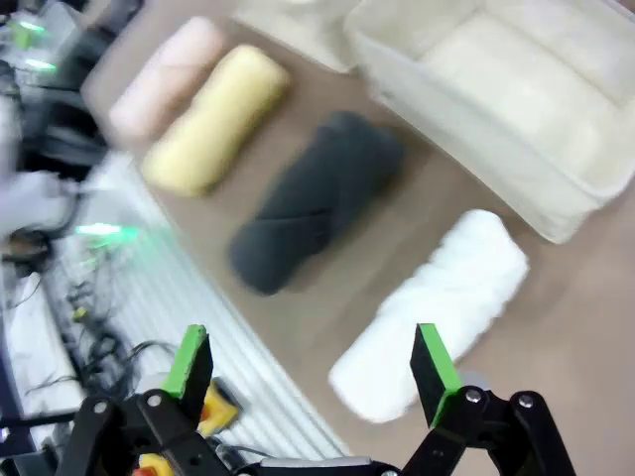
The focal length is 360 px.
**More than 600 mm between the camera and the white towel located at (437,306)?**
no

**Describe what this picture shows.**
Several rolled-up towels in different colours lie in a row on a brown surface beside a pale container, with black and green gripper fingers at the bottom and blurry cables and equipment on the left.

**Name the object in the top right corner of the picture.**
It is a white, open-topped plastic bin.

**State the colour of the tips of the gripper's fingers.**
Bright green and black

